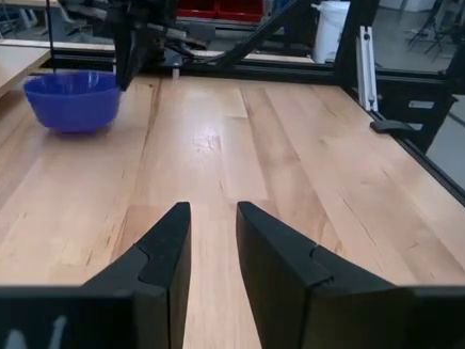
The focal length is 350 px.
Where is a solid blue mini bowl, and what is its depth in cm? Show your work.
Position in the image: (73, 98)
Opposite edges: (29, 101), (119, 101)
Apparent span = 119 - 29 = 90 px
Actual span ~ 10.8 cm
Distance = focal length * actual span / apparent span = 350 * 10.8 / 90 = 42.0 cm
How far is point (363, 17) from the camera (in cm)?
57.8
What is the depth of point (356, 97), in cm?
60.1
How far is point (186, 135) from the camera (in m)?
0.45
